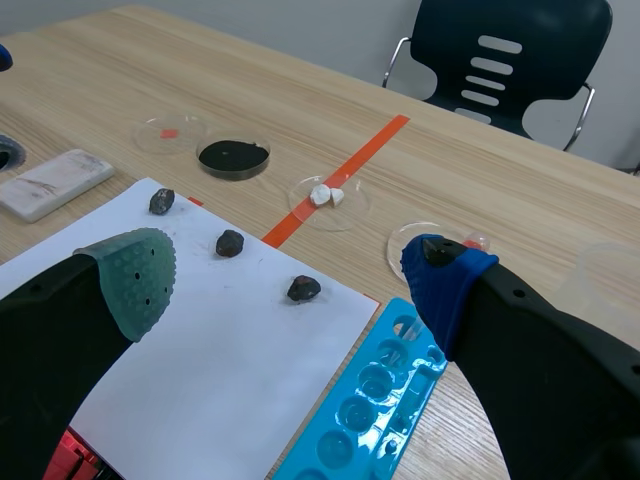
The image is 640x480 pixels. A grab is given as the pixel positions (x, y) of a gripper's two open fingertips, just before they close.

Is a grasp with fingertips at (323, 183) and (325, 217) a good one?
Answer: Yes

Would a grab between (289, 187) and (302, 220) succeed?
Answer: No

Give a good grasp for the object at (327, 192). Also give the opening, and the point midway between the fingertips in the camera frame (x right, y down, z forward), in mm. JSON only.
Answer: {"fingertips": [[317, 179], [329, 221]], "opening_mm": 70, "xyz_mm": [-4, -42, 433]}

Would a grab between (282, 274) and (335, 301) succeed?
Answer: Yes

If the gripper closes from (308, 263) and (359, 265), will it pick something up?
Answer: No

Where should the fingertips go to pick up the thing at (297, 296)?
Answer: [[276, 291], [331, 294]]

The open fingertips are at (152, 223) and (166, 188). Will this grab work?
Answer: Yes

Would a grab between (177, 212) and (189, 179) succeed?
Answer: No

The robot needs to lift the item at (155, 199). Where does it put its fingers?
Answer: [[138, 211], [186, 199]]

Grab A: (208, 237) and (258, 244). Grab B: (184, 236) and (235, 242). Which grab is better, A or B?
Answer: A

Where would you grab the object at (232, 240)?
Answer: [[204, 250], [255, 243]]

